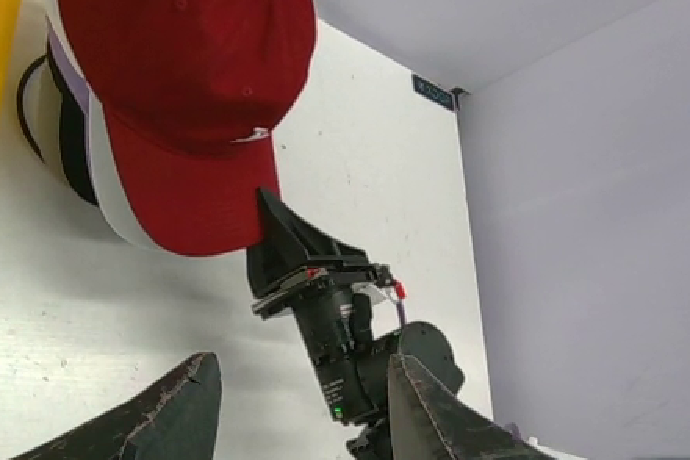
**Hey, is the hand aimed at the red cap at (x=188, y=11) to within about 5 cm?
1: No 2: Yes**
1

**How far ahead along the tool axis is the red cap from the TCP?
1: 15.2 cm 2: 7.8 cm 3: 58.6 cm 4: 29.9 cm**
4

